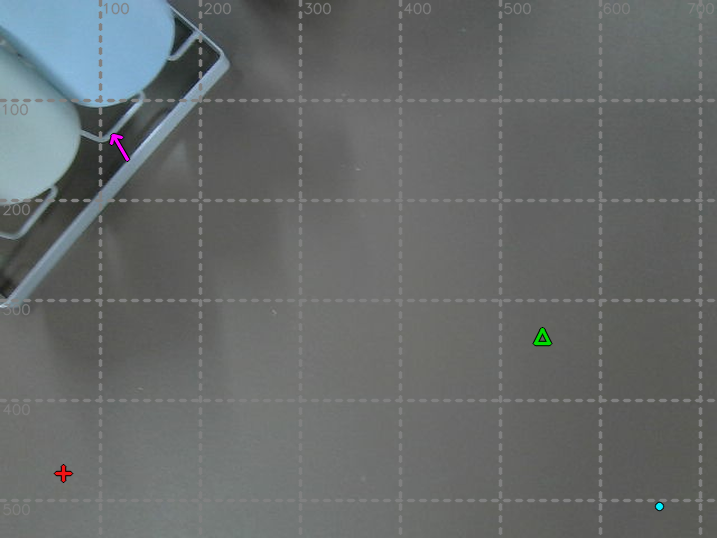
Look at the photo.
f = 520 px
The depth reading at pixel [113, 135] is 36 centimetres.
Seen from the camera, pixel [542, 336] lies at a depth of 34 centimetres.
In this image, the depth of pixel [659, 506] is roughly 33 centimetres.
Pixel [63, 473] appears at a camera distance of 35 centimetres.
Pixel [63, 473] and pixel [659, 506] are 39 centimetres apart.
